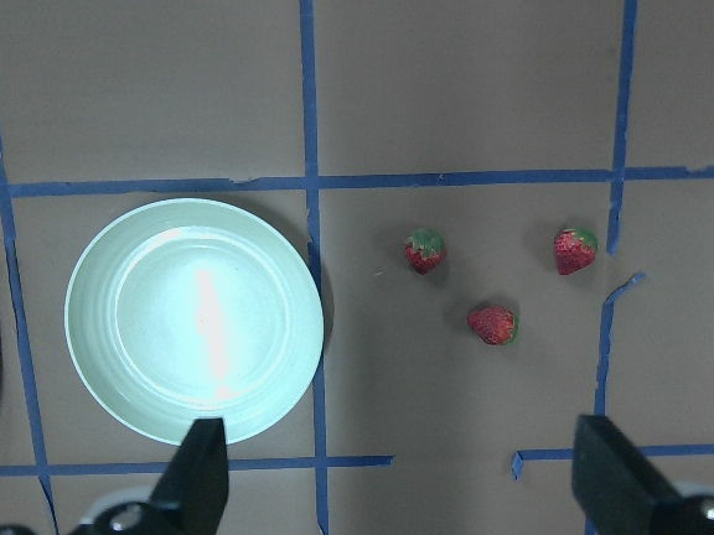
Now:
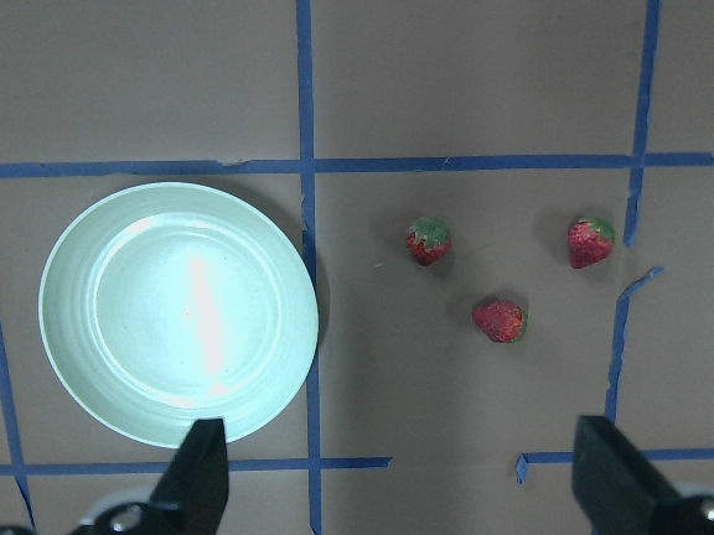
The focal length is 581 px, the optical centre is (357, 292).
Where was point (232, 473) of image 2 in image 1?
[237, 472]
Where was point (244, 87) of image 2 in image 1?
[254, 111]
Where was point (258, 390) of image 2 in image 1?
[267, 392]
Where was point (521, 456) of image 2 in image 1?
[516, 453]
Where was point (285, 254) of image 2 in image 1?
[292, 264]
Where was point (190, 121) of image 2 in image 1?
[204, 143]
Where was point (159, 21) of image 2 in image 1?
[176, 53]
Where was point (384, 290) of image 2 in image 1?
[385, 297]
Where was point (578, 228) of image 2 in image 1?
[563, 237]
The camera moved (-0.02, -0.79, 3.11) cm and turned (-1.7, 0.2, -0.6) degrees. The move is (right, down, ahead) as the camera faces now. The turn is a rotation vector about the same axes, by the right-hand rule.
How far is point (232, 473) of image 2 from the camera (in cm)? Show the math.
Same point in image 1: (237, 472)
Lens distortion: small
Without the rotation = (237, 472) rotated by (1.7, -0.2, 0.6) degrees = (234, 452)
Disparity in y = 452 - 473 = -21 px
Pixels from centre = 452 - 292 = 160 px
Depth = (focal length * move down - pixels from centre * move ahead) / disparity = (581 * (-0.79) - 160 * 3.11) / (-21) = (-458.99 - 497.6) / (-21) = -956.59 / (-21) = 45.6 cm
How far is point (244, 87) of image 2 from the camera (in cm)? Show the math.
Same point in image 1: (254, 111)
Lens distortion: small
Without the rotation = (254, 111) rotated by (1.7, -0.2, 0.6) degrees = (253, 91)
Disparity in x = 253 - 244 = 9 px, too small to triangulate
Estimated depth ≈ 39.0 cm
